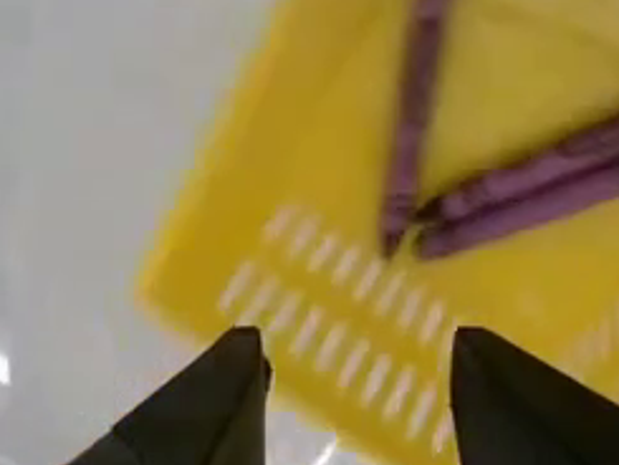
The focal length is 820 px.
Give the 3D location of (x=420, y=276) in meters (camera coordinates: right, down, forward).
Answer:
(0.031, 0.012, 0.232)

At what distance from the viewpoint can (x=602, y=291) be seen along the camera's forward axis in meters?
0.213

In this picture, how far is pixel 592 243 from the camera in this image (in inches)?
8.17

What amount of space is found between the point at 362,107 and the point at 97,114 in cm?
9.0

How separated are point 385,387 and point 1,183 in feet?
0.527

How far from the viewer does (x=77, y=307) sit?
1.025ft

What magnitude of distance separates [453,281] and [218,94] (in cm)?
8.4

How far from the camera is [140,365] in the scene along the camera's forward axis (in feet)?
1.042

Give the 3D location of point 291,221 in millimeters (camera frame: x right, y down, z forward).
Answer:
(-5, -3, 229)

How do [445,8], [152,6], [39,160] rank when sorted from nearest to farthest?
[445,8] < [152,6] < [39,160]

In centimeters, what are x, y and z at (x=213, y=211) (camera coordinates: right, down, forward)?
(-2.4, -0.5, 20.2)

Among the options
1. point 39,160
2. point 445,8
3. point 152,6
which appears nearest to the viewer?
point 445,8

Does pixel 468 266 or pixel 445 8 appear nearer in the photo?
pixel 445 8

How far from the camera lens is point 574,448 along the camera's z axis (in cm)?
7.2

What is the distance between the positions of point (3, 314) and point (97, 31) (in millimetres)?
152

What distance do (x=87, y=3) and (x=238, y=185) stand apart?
2.90 inches

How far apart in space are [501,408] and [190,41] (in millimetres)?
163

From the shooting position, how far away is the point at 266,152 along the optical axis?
8.08 inches

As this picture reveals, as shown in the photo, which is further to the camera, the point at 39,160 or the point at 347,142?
the point at 39,160

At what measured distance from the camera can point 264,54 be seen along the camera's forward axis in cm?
15.7

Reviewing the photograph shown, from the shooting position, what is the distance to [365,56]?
0.660 feet

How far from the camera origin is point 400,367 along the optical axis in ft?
0.719
